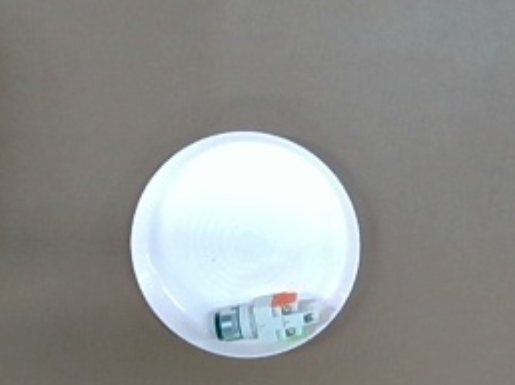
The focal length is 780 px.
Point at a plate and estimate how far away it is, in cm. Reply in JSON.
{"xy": [244, 220], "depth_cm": 63.2}
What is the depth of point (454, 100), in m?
0.62
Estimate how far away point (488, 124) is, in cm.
62.4
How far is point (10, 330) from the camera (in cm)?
65.1
